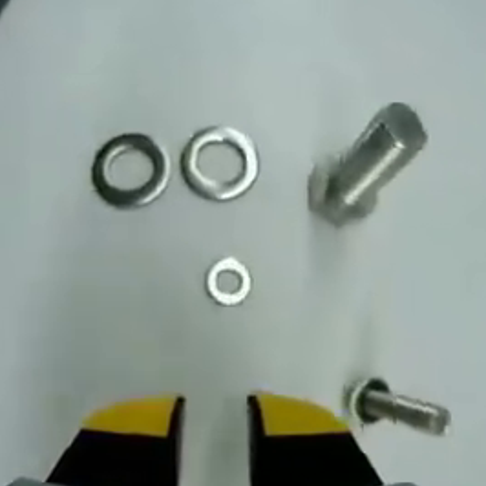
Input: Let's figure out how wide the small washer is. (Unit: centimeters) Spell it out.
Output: two centimetres
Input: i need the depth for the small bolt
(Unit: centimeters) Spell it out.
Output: eleven centimetres
